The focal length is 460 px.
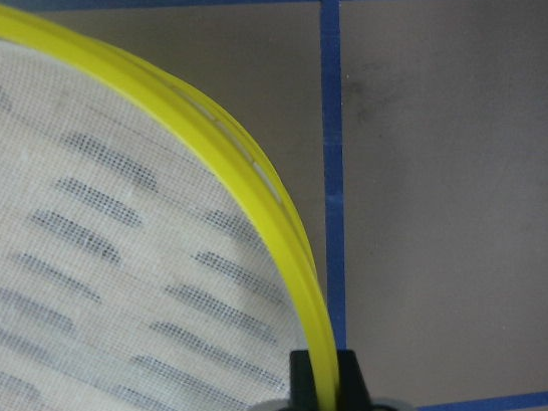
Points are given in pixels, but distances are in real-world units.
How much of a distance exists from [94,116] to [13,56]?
0.092 ft

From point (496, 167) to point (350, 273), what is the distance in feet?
0.322

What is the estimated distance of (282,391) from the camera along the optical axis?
0.162m

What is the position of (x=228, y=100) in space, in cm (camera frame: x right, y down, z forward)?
(-2.3, -5.2, 23.1)

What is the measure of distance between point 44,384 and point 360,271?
0.159m

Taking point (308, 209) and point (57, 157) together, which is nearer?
point (57, 157)

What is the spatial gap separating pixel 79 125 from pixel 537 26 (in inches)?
8.88

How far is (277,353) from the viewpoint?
0.517 feet

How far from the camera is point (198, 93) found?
219mm

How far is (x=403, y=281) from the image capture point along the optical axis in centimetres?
25.8

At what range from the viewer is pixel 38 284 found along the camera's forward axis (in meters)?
0.160

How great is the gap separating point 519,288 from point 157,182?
0.221 m

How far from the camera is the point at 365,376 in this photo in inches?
10.56

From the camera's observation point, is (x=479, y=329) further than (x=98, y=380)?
Yes

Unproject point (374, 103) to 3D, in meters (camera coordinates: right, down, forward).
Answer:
(0.052, -0.053, 0.236)

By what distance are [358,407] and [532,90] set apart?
202mm

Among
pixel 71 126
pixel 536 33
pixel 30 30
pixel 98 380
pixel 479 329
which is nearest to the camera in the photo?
pixel 30 30

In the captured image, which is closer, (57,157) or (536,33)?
(57,157)

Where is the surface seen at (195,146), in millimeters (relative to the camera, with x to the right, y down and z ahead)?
(-20, -15, 117)

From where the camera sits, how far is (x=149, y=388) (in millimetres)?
164

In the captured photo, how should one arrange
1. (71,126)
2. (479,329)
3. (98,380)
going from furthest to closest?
(479,329)
(98,380)
(71,126)

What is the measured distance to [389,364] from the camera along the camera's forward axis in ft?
0.879

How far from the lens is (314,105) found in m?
0.235
